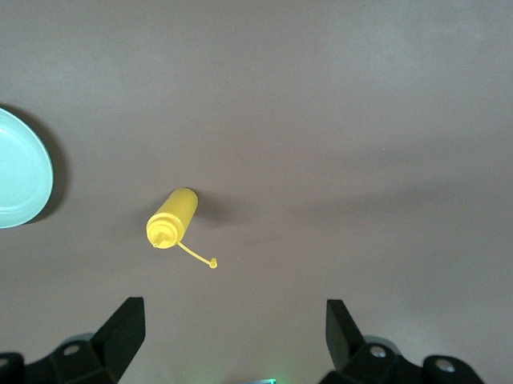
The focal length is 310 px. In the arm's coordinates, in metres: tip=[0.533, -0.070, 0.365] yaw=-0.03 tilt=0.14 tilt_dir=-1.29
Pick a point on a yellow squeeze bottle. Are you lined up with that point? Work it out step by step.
Yellow squeeze bottle: at (166, 227)
Where the gripper would land: (240, 174)
Error right in the picture ≈ -0.093 m
Error up in the picture ≈ -0.038 m
Picture right, in the arm's axes = (cos(yaw), sin(yaw)) = (cos(-0.03), sin(-0.03)) = (1.000, -0.030)
Picture up, in the arm's axes = (-sin(yaw), cos(yaw)) = (0.030, 1.000)
Move = error right × picture right + error up × picture up = -0.093 × (1.000, -0.030) + (-0.038) × (0.030, 1.000) = (-0.094, -0.035) m
Target = tip + move = (0.533, -0.070) + (-0.094, -0.035) = (0.439, -0.105) m
Length of the move = √((-0.094)² + (-0.035)²) = 0.100 m
Lined up (within 0.02 m)? 0.100 ≥ 0.02, so no
